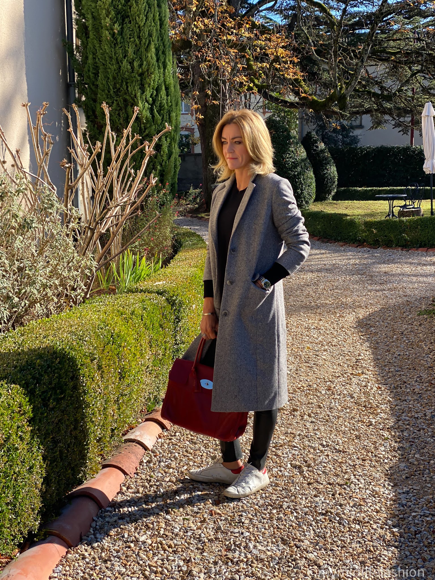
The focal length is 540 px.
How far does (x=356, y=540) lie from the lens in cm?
241

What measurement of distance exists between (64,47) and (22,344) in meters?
5.69

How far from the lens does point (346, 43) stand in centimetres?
1400

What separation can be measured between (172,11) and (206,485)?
977 cm

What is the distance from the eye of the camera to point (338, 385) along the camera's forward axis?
4.34 metres

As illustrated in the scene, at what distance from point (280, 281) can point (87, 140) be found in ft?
18.5

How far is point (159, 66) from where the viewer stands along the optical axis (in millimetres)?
7047

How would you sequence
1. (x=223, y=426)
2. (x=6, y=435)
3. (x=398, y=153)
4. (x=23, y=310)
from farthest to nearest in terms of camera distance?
(x=398, y=153) > (x=23, y=310) > (x=223, y=426) > (x=6, y=435)

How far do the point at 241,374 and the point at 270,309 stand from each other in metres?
0.33

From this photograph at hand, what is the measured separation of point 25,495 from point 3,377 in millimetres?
491

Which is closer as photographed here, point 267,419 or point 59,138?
point 267,419

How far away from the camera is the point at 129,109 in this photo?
22.1 feet

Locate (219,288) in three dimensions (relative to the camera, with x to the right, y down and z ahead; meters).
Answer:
(0.01, -0.01, 2.66)

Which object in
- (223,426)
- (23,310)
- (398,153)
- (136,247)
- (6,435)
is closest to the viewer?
(6,435)

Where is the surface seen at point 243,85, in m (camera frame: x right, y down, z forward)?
(0.61, -4.90, 12.84)

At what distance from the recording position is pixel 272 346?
250 cm

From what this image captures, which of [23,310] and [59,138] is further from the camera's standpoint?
[59,138]

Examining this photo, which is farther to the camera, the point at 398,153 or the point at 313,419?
the point at 398,153

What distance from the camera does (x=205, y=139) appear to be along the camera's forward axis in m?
16.0

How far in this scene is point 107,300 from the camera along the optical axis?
3902mm

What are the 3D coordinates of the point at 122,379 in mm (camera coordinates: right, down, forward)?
(-555, 522, 3133)

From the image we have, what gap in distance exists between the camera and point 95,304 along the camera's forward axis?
3777 mm

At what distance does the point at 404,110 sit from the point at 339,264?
8414 millimetres
